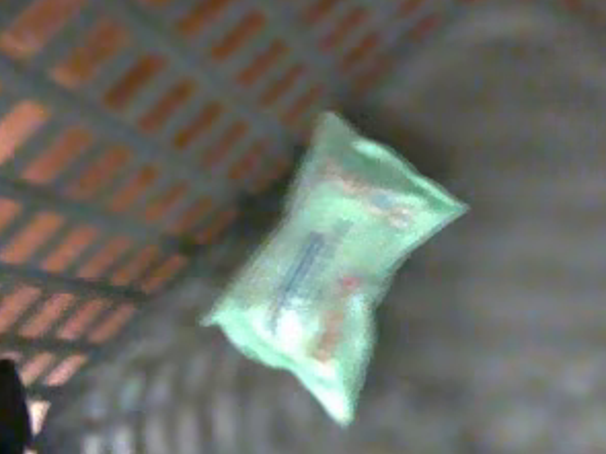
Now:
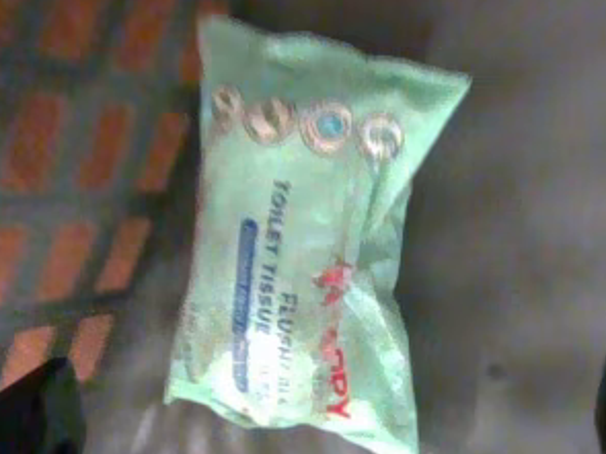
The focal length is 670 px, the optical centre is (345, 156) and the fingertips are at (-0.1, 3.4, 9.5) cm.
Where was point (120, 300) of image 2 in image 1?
[196, 253]
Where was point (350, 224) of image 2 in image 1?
[370, 259]
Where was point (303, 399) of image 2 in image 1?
[302, 346]
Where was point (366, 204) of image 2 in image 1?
[382, 251]
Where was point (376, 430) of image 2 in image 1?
[336, 382]
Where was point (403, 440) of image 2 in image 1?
[348, 395]
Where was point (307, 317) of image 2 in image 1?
[326, 299]
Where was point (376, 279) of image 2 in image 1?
[370, 296]
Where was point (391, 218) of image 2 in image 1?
[392, 265]
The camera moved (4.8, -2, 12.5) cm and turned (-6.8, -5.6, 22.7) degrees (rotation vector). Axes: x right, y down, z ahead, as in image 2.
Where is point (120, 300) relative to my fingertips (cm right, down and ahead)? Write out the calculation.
Same point in image 1: (196, 253)
Lens distortion: small
Corrected for the turn = (196, 253) rotated by (6.8, 5.6, -22.7) degrees = (295, 210)
Shift in x = 295 - 120 = 175 px
Pixels from centre = 295 - 345 = -50 px
Depth = (focal length * move right - pixels from centre * move ahead) / shift = (670 * 4.8 - (-50) * 12.5) / 175 = (3216 - (-625)) / 175 = 3841 / 175 = 21.9 cm
Right of the camera = (x - centre x) * depth / focal length = (120 - 345) * 21.9 / 670 = -7.4 cm
Down from the camera = (y - centre y) * depth / focal length = (300 - 156) * 21.9 / 670 = 4.7 cm
Offset = (right, down, depth) - fingertips = (-7.4, 4.7, 21.9) - (-0.1, 3.4, 9.5) = (-7.3, 1.3, 12.4) cm
Between the fingers? no
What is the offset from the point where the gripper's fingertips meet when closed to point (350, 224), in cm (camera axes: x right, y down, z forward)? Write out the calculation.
Same point in image 1: (370, 259)
Lens distortion: small
Corrected for the turn = (370, 259) rotated by (6.8, 5.6, -22.7) degrees = (456, 151)
Shift in x = 456 - 350 = 106 px
Pixels from centre = 456 - 345 = 111 px
Depth = (focal length * move right - pixels from centre * move ahead) / shift = (670 * 4.8 - 111 * 12.5) / 106 = (3216 - 1387.5) / 106 = 1828.5 / 106 = 17.2 cm
Right of the camera = (x - centre x) * depth / focal length = (350 - 345) * 17.2 / 670 = 0.1 cm
Down from the camera = (y - centre y) * depth / focal length = (224 - 156) * 17.2 / 670 = 1.7 cm
Offset = (right, down, depth) - fingertips = (0.1, 1.7, 17.2) - (-0.1, 3.4, 9.5) = (0.2, -1.7, 7.7) cm
Between the fingers? no
